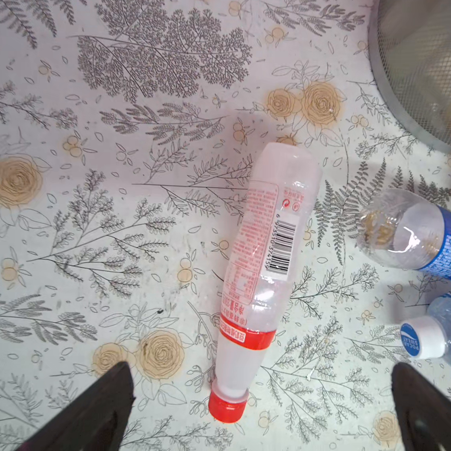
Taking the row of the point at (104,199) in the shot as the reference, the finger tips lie below it.
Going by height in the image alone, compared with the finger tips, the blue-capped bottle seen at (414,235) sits higher.
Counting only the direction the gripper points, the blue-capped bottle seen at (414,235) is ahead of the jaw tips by 5 in.
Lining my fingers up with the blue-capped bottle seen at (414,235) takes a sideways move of 5 in right.
